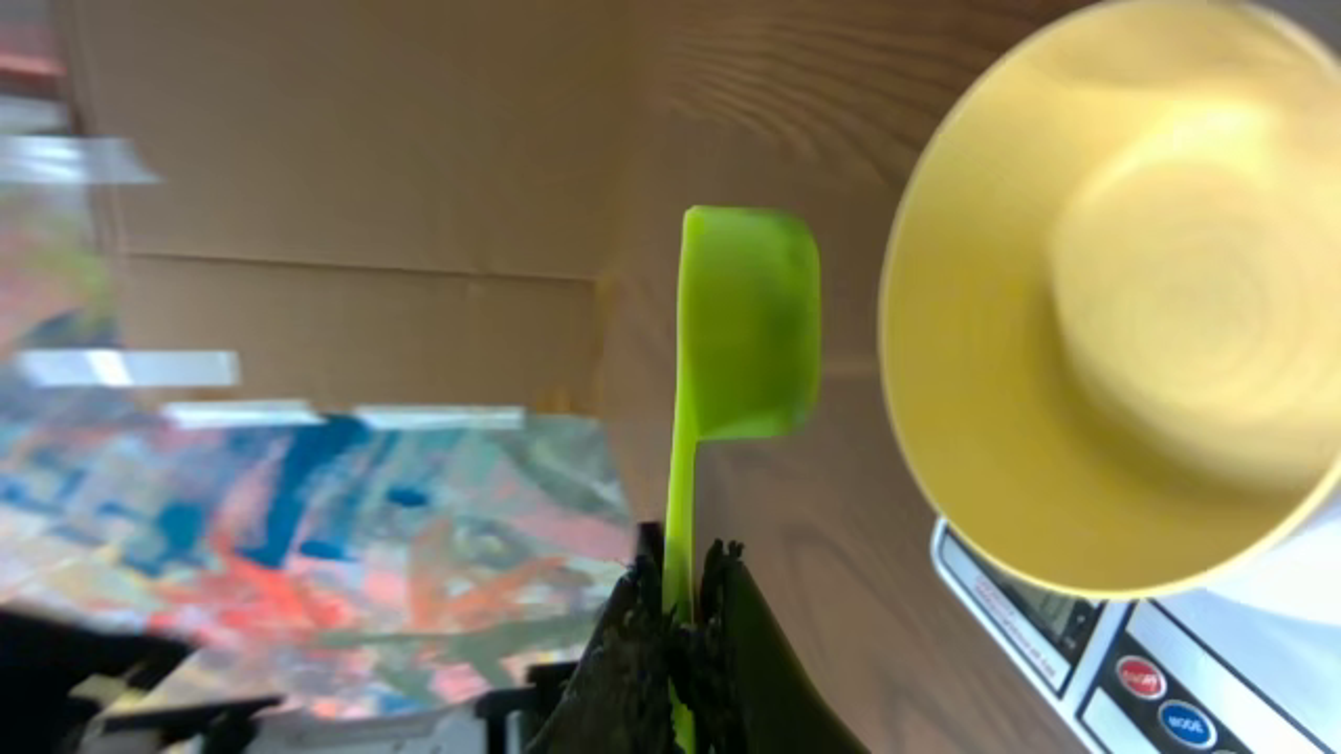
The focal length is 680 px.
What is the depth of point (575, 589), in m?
1.19
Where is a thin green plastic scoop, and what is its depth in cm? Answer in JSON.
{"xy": [746, 359], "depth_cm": 11.0}
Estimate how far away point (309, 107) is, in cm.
76.7
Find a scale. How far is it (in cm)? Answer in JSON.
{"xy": [1180, 673], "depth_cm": 17.5}
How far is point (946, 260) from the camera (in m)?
0.19
